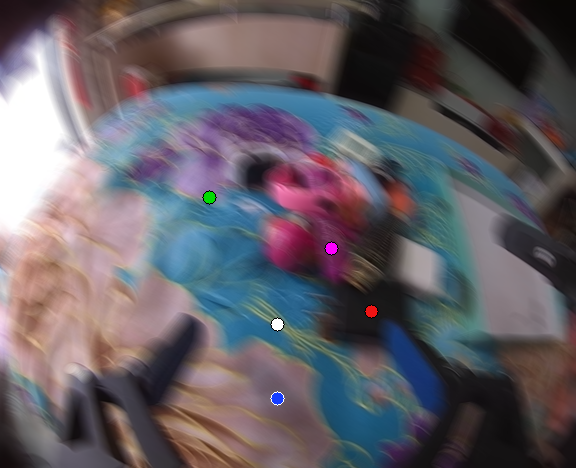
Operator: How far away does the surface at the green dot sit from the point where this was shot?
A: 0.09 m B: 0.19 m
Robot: B: 0.19 m
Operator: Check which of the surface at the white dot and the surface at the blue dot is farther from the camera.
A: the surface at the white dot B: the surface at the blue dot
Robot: A: the surface at the white dot
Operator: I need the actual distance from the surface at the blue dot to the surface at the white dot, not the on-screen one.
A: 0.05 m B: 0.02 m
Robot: A: 0.05 m
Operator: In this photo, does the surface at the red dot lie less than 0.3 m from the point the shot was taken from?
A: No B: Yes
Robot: B: Yes
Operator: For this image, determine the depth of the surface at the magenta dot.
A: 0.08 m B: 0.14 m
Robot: B: 0.14 m
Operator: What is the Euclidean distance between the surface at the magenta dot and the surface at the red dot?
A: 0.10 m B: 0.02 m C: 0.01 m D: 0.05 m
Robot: D: 0.05 m
